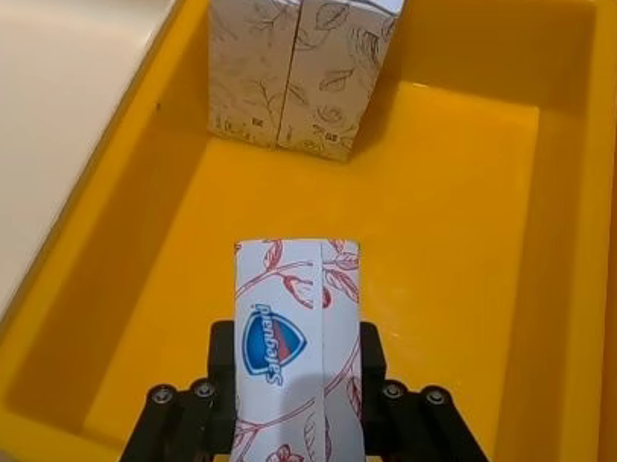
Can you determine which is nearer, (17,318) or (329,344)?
(329,344)

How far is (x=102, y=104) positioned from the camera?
0.321 meters

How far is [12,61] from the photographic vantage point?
0.336 m

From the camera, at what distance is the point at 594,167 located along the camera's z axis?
21.7 cm

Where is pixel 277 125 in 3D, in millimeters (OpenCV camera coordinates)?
(-15, -50, 281)

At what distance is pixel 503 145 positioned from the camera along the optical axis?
305mm

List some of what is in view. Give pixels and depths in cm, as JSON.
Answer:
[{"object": "red-marked carton", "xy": [292, 324], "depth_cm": 15.8}, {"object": "small yellow bin", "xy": [497, 180], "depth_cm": 29.5}]

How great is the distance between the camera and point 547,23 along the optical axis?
270mm

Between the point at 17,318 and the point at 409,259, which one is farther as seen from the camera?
the point at 409,259

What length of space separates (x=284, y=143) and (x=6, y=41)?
0.190 metres

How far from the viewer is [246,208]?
285mm

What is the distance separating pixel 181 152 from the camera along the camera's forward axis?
269mm

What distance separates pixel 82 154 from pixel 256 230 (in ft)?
0.345

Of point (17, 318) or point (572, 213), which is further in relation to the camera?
point (572, 213)

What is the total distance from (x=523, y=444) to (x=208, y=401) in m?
0.117

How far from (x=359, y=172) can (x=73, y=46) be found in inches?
7.40

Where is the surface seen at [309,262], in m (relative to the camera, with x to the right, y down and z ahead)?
(0.000, 0.008, 0.165)

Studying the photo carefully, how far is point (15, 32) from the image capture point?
346 millimetres
